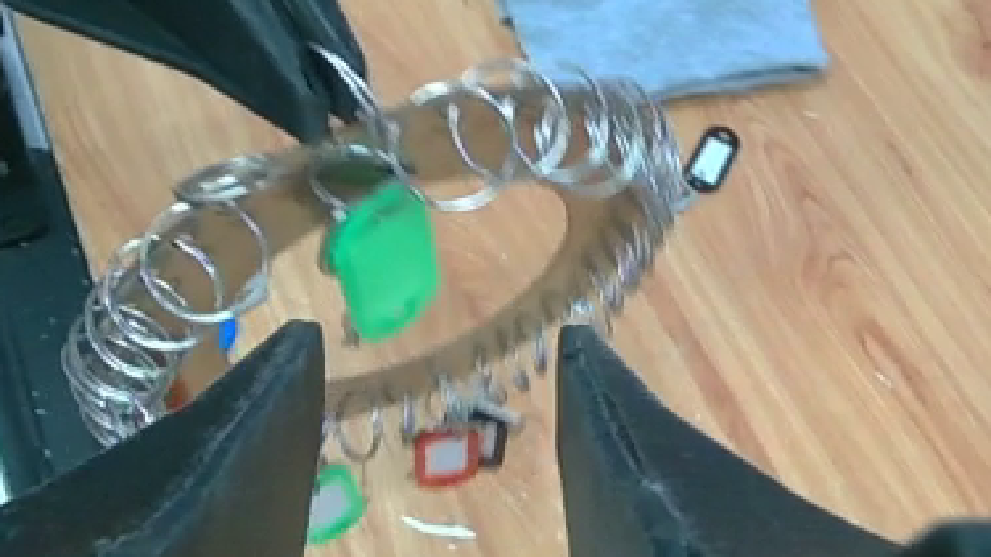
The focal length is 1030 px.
which way to nudge the arm for the green tag located at (379, 249), left or right Left, judging by the image.
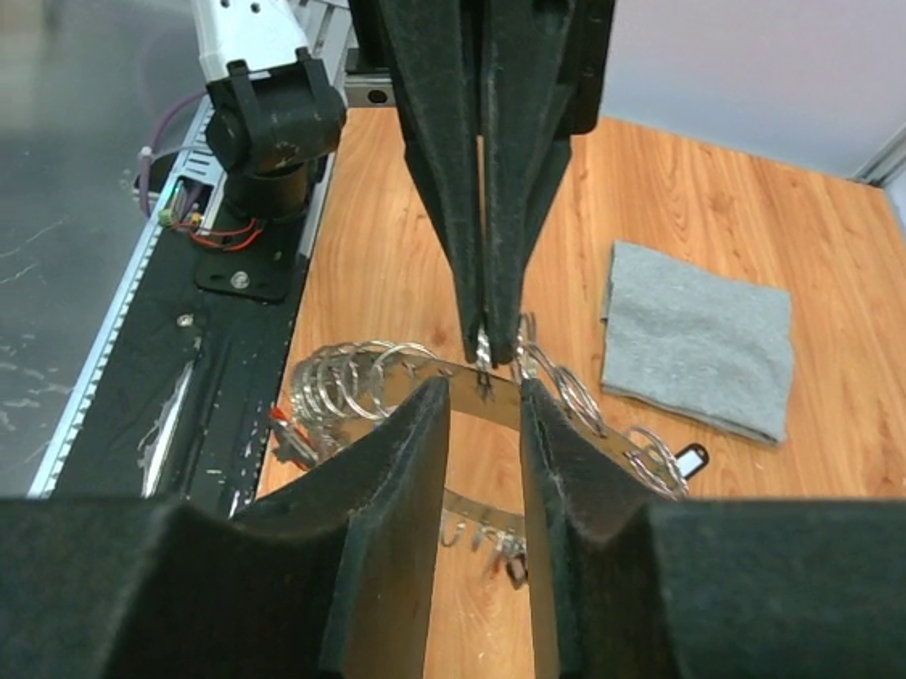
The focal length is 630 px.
which way to nudge the arm for the grey cloth square, left or right Right, judging by the image.
